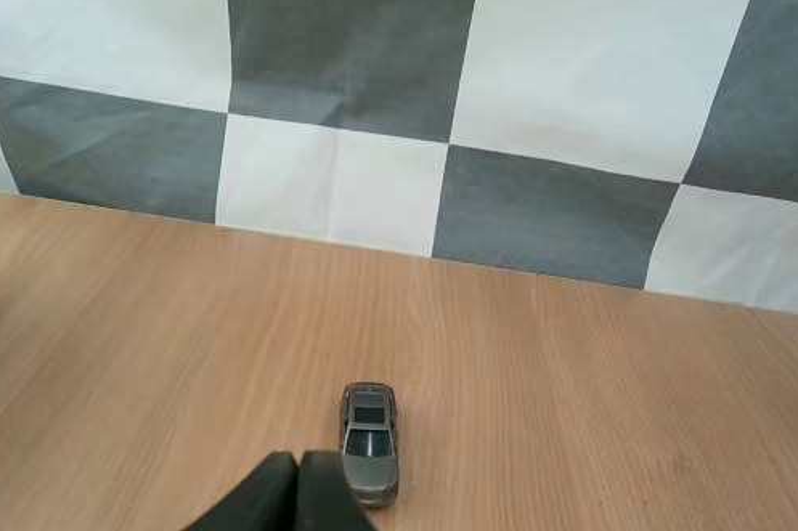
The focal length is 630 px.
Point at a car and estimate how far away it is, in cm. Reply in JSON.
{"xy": [366, 401], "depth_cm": 28.7}
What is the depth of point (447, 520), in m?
0.265
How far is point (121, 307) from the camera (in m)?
0.356
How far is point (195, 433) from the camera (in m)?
0.287
